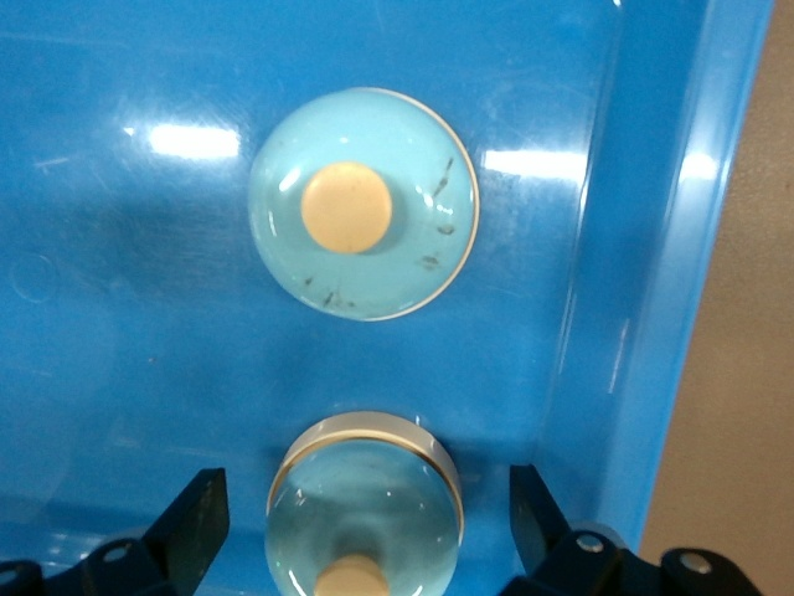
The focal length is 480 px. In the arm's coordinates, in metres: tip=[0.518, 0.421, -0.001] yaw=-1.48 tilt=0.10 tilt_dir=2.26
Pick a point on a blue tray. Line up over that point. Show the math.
Blue tray: pixel (158, 359)
Spot straight below the gripper: (368, 474)
Offset right in the image ~ -0.071 m
Offset up in the image ~ 0.041 m
Image right, in the arm's axes = (cos(yaw), sin(yaw)) = (cos(-1.48), sin(-1.48)) = (0.091, -0.996)
Image up, in the arm's axes = (-sin(yaw), cos(yaw)) = (0.996, 0.091)
Move = offset right * image right + offset up * image up = -0.071 * (0.091, -0.996) + 0.041 * (0.996, 0.091) = (0.034, 0.074) m
Target = tip + move = (0.518, 0.421) + (0.034, 0.074) = (0.552, 0.495) m
Distance to move = sqrt(0.034**2 + 0.074**2) = 0.081 m
Lined up before the move (within 0.02 m)? 0.081 >= 0.02, so no
